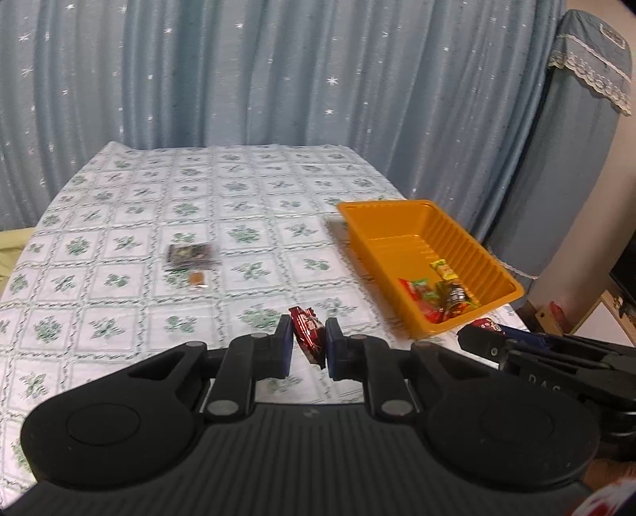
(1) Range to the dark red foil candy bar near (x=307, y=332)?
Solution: around 13.8 centimeters
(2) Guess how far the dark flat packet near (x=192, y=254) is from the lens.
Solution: around 40.4 centimeters
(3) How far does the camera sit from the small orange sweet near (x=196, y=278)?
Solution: around 38.8 centimeters
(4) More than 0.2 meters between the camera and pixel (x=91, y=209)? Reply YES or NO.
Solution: YES
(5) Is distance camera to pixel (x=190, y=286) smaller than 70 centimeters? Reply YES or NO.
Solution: YES
